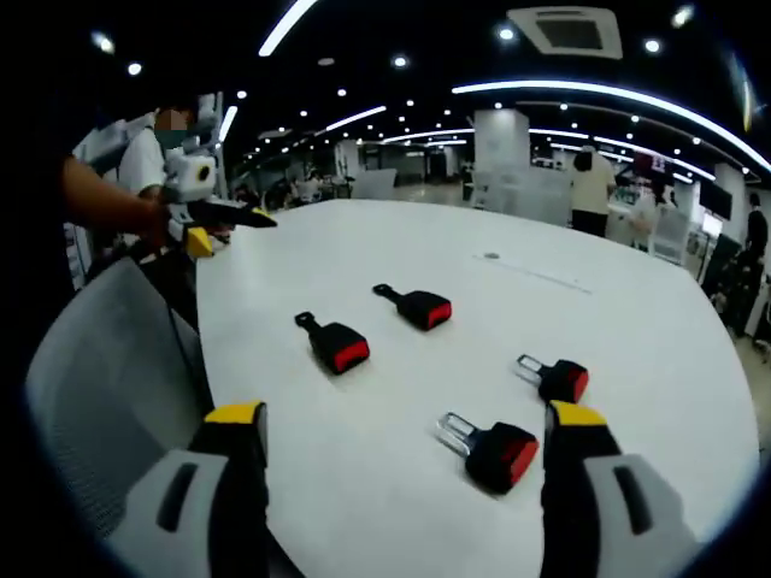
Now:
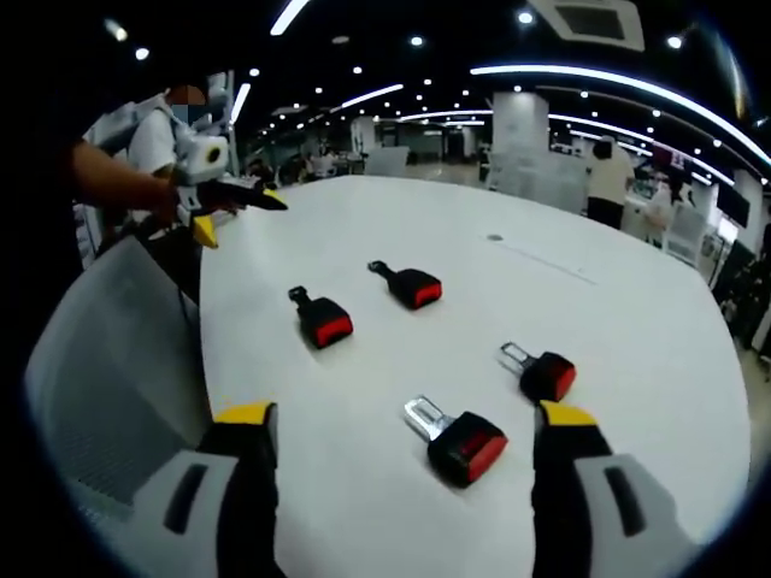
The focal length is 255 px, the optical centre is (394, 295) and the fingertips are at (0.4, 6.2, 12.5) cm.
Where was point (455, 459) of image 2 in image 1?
[493, 468]
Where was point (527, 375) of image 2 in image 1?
[544, 383]
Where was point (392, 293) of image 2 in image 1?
[401, 315]
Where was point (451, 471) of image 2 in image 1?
[489, 480]
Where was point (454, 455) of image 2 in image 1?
[492, 465]
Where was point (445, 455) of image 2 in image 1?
[482, 467]
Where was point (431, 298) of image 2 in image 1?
[442, 318]
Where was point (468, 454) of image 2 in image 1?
[506, 463]
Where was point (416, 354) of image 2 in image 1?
[435, 373]
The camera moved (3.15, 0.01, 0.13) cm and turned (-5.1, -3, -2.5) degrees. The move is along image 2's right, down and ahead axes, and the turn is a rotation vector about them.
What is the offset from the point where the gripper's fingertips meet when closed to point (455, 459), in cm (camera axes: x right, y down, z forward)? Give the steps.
Match in image 1: (493, 468)
Lens distortion: too large to triangulate
Depth ≈ 14.4 cm
Right of the camera ≈ 4.2 cm
Down from the camera ≈ 11.2 cm
From the fingertips = (right, down, depth) − fingertips = (4.2, 11.2, 14.4) − (0.4, 6.2, 12.5) = (3.8, 5.0, 1.9) cm
Is that point where the fingertips would close? no
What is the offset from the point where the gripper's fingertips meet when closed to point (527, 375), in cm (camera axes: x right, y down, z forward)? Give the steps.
Match in image 1: (544, 383)
Lens distortion: too large to triangulate
Depth ≈ 20.6 cm
Right of the camera ≈ 12.4 cm
Down from the camera ≈ 7.4 cm
From the fingertips = (right, down, depth) − fingertips = (12.4, 7.4, 20.6) − (0.4, 6.2, 12.5) = (12.0, 1.2, 8.1) cm
Is that point where the fingertips would close? no
